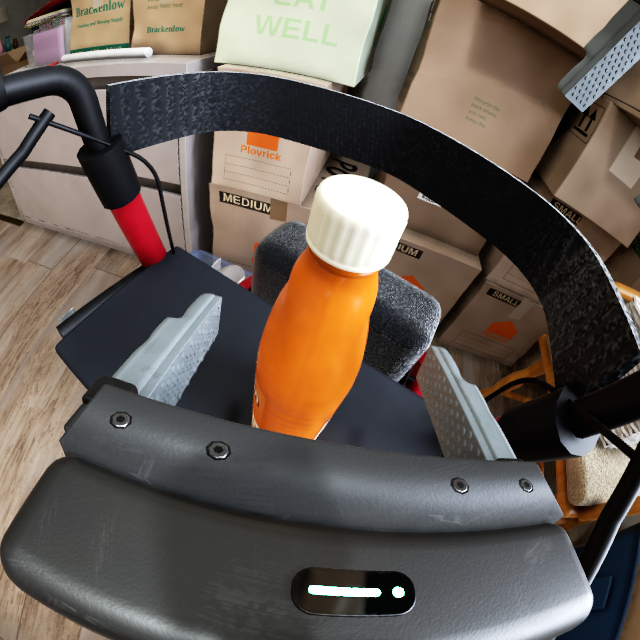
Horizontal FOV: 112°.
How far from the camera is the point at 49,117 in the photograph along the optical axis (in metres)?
0.17

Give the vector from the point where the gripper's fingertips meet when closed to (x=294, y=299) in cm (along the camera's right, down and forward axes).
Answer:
(-1.4, -1.9, -0.2)

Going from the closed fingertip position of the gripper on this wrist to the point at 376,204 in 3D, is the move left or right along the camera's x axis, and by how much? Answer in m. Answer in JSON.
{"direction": "right", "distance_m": 0.020}

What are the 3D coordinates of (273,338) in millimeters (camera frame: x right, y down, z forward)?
(-24, 9, 164)

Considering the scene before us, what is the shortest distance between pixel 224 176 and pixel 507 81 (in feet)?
2.43

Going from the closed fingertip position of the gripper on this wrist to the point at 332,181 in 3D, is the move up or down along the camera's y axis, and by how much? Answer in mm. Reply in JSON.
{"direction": "up", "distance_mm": 66}

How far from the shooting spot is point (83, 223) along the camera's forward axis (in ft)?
3.36

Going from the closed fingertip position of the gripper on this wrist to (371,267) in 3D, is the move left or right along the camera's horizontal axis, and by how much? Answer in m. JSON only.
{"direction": "right", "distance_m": 0.019}

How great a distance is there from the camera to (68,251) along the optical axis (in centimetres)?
105.1

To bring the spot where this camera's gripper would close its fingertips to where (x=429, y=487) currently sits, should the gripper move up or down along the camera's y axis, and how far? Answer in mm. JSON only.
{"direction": "down", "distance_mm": 25}

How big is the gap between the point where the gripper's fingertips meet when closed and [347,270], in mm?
38

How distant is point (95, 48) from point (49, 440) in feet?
3.95

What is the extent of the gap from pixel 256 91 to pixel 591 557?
0.51m

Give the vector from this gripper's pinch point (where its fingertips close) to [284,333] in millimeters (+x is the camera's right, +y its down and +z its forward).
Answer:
(-19, -3, 4)

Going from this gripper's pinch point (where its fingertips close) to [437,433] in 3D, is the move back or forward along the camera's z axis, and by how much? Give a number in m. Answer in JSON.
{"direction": "back", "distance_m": 0.030}

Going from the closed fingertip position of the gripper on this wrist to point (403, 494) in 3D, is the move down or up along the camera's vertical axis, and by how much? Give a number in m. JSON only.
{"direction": "down", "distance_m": 0.025}

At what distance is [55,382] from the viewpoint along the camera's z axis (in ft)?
2.48

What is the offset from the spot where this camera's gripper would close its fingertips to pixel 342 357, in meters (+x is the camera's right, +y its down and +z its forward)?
(0.009, 0.009, 0.005)

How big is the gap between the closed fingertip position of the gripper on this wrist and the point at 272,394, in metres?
0.04

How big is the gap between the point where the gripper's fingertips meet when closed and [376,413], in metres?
0.22
